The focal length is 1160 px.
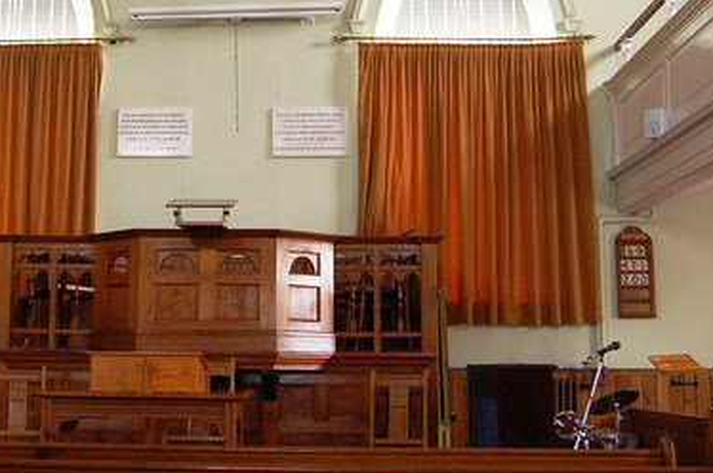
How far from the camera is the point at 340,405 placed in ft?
34.3

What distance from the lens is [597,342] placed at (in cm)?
1171

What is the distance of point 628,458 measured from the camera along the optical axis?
18.1ft

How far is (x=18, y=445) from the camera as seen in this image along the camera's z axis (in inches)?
208

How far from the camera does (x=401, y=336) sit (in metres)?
10.6

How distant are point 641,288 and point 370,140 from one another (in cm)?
302

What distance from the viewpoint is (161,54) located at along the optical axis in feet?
39.3

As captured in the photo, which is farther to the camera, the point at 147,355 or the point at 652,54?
the point at 652,54

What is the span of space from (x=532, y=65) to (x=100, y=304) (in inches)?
199

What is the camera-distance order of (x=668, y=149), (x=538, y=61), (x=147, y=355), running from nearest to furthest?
(x=147, y=355) < (x=668, y=149) < (x=538, y=61)

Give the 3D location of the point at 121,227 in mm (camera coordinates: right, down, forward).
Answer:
(-2429, -85, 11809)

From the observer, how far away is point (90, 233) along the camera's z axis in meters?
11.1

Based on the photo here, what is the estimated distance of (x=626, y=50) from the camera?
11.9m

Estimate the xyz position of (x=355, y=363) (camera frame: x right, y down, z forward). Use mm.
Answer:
(-18, 1086, 10147)

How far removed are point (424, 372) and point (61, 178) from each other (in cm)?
425

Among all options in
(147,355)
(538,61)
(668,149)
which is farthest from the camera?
(538,61)

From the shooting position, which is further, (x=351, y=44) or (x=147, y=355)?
(x=351, y=44)

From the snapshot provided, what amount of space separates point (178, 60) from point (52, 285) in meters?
2.95

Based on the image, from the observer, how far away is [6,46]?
11890 millimetres

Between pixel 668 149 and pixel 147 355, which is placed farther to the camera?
pixel 668 149

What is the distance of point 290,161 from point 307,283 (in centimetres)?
223

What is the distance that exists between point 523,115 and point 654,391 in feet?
9.73

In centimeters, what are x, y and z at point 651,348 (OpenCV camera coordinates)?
(285, 107, 1171)
